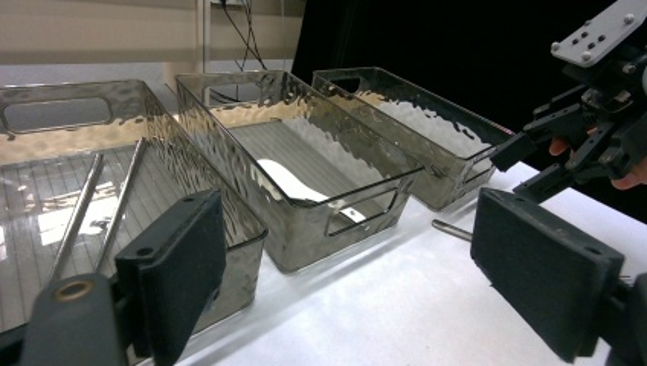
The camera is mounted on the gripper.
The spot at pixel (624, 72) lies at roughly 23.6 cm from the camera.
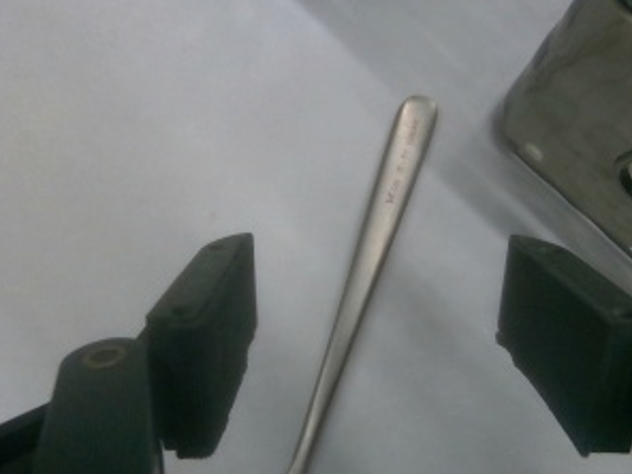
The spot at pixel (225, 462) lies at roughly 14.9 cm from the camera.
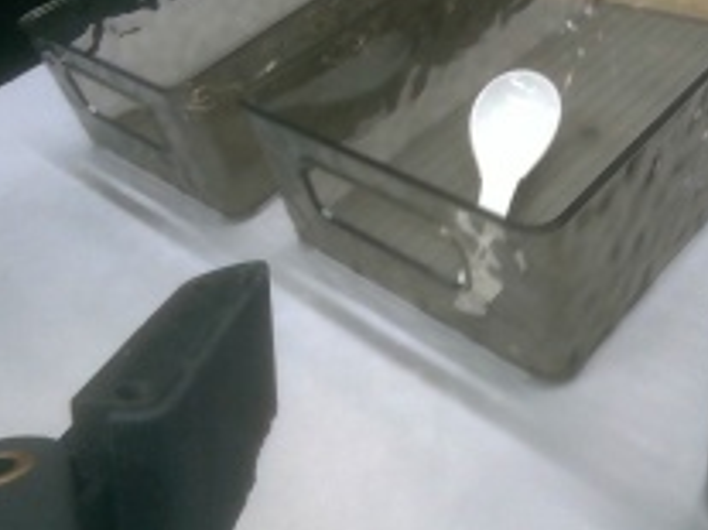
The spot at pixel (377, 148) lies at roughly 36.4 cm from the camera.
